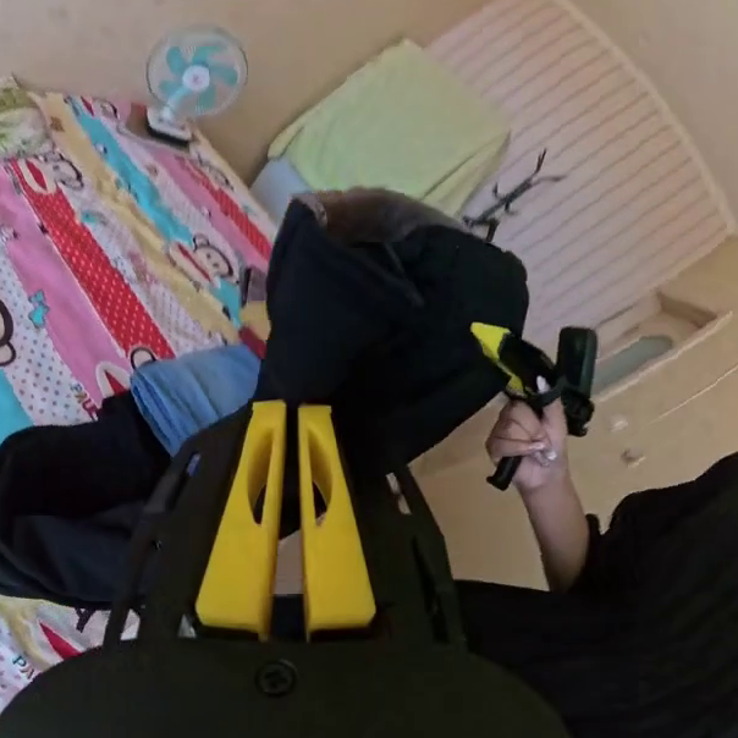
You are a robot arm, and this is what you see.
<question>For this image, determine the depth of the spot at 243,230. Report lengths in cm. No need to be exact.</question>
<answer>about 99cm</answer>
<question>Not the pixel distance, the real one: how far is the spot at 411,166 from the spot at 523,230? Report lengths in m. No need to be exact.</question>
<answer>about 0.77m</answer>
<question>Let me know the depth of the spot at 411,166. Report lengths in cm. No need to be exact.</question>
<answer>about 174cm</answer>
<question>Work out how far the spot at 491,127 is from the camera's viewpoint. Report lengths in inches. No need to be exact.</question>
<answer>about 63in</answer>
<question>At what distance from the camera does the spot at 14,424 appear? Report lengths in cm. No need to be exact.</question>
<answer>about 29cm</answer>
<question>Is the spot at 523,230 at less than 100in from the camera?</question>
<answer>yes</answer>
